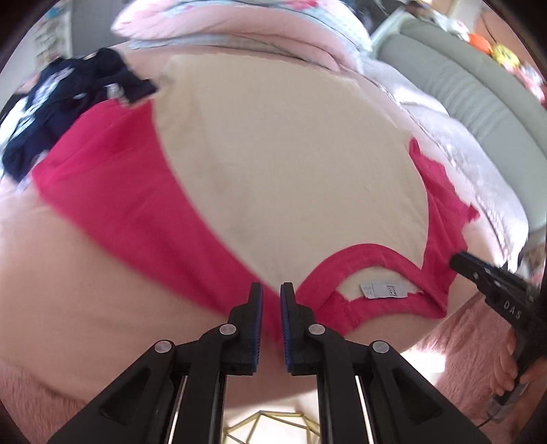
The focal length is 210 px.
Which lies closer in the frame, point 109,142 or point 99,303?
point 99,303

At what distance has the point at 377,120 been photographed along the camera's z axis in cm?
38.7

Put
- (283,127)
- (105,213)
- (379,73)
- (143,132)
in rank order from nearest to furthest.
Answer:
(105,213) < (143,132) < (283,127) < (379,73)

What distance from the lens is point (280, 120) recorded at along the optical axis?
0.298 m

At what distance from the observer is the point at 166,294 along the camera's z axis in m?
0.157

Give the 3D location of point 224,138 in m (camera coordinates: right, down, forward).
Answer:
(-0.060, -0.119, 0.248)

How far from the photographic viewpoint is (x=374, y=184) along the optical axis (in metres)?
0.266

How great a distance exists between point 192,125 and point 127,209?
0.149 metres

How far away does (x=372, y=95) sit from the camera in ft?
1.706

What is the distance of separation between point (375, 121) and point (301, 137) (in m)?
0.237

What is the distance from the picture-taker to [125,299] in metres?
0.144

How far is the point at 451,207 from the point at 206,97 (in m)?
0.477

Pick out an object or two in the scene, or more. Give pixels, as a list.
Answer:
- dark shirt (68, 105)
- collar (345, 266)

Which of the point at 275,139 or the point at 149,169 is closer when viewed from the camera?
the point at 149,169

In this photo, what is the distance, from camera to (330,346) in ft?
0.217

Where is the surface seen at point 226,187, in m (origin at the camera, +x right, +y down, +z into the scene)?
(-0.046, -0.046, 0.213)

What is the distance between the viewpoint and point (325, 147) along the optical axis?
28.5 cm

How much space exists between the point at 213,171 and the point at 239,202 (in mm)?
49
